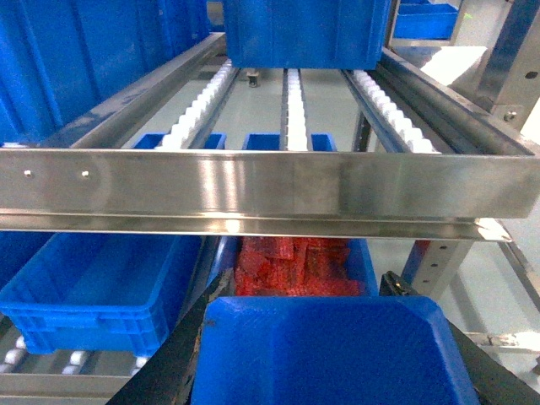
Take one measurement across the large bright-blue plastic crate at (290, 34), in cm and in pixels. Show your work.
Physical size ≈ 31.6 cm
Opposite edges: (227, 34), (384, 34)
Size in pixels = 384 - 227 = 157 px
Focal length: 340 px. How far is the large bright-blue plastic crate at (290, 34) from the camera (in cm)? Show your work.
Depth = focal length * physical size / size in pixels = 340 * 31.6 / 157 = 68.4 cm
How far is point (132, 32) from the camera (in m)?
0.57
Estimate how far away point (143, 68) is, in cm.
62.2
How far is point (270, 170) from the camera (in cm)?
31.5
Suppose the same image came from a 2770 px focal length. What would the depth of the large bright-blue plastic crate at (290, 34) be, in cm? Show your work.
Depth = focal length * physical size / size in pixels = 2770 * 31.6 / 157 = 557.5 cm
